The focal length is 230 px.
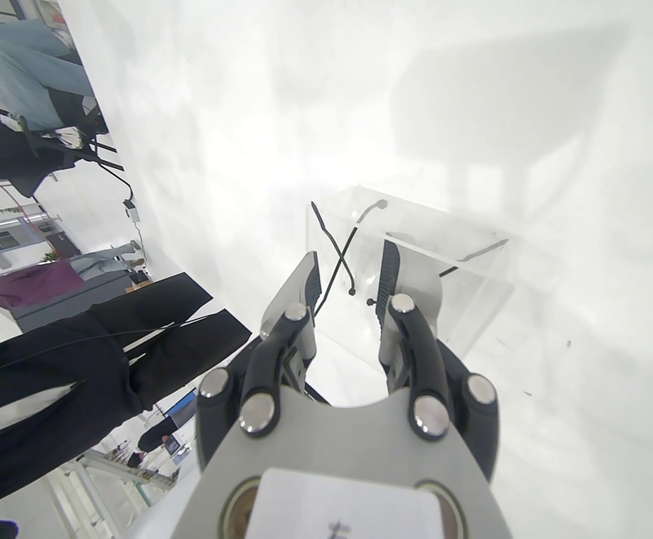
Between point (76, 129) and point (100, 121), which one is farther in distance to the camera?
point (100, 121)

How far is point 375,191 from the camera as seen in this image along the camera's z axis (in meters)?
0.13

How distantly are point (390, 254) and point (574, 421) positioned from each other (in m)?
0.14

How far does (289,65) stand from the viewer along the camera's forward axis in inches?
5.10

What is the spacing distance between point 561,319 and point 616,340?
0.063ft

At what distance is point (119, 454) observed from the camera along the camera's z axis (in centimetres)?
332.2

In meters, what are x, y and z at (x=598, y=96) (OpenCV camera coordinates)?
(0.082, -0.051, 0.074)

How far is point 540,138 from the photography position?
0.281ft

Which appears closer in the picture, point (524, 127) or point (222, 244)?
point (524, 127)

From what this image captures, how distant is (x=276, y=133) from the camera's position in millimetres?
155

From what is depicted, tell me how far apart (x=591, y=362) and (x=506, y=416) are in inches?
2.69

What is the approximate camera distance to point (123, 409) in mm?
619

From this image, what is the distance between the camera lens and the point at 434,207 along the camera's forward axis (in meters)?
0.12

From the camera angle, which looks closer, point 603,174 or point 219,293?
point 603,174

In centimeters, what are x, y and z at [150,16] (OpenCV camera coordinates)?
(-15.2, -18.2, 17.5)

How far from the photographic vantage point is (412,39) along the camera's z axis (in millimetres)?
94

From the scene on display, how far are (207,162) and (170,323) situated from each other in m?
0.76
